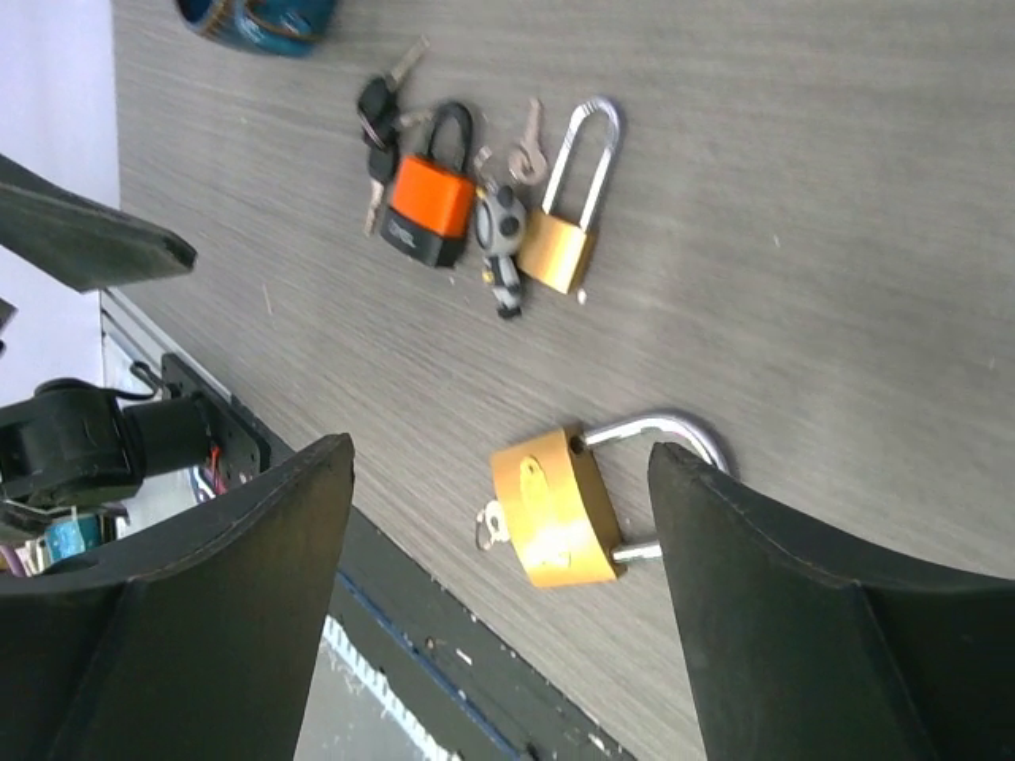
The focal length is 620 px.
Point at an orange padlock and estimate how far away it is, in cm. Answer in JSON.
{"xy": [428, 213], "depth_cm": 28.6}
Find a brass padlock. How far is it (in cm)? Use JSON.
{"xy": [555, 252], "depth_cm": 25.1}
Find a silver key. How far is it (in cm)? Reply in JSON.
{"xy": [527, 159], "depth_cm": 26.3}
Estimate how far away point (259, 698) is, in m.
0.095
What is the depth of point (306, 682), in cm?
11.7
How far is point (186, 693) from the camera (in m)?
0.073
